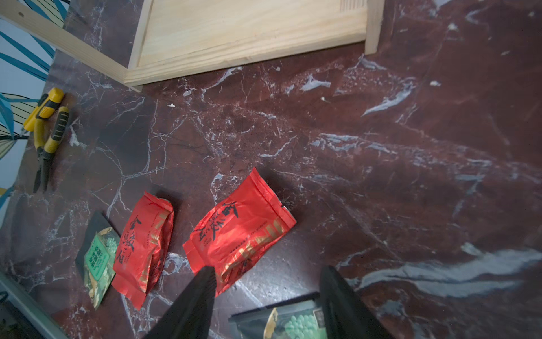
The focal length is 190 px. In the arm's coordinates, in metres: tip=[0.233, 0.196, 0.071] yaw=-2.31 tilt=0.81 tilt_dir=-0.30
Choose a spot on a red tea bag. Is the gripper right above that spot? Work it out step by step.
Red tea bag: at (249, 220)
Spot straight below the gripper: (299, 255)
Error right in the image: about -0.034 m
Error up in the image: about 0.024 m
Image right, in the arm's axes = (cos(yaw), sin(yaw)) = (cos(-2.31), sin(-2.31)) = (-0.674, -0.739)
Image up, in the arm's axes = (-sin(yaw), cos(yaw)) = (0.739, -0.674)
Move = error right * image right + error up * image up = -0.034 * (-0.674, -0.739) + 0.024 * (0.739, -0.674) = (0.041, 0.009) m
Target = tip + move = (0.233, 0.196) + (0.041, 0.009) = (0.274, 0.205) m
Length of the move = sqrt(0.041^2 + 0.009^2) = 0.042 m
Lined up (within 0.02 m)? 0.042 >= 0.02, so no
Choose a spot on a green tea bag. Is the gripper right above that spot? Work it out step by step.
Green tea bag: at (102, 250)
Spot straight below the gripper: (299, 255)
Error right in the image: about -0.258 m
Error up in the image: about -0.013 m (measured in the arm's xy plane; from this camera angle, the point appears above the landing spot)
Image right, in the arm's axes = (cos(yaw), sin(yaw)) = (cos(-2.31), sin(-2.31)) = (-0.674, -0.739)
Image up, in the arm's axes = (-sin(yaw), cos(yaw)) = (0.739, -0.674)
Move = error right * image right + error up * image up = -0.258 * (-0.674, -0.739) + (-0.013) * (0.739, -0.674) = (0.164, 0.199) m
Target = tip + move = (0.233, 0.196) + (0.164, 0.199) = (0.397, 0.395) m
Length of the move = sqrt(0.164^2 + 0.199^2) = 0.258 m
Lined up (within 0.02 m)? 0.258 >= 0.02, so no
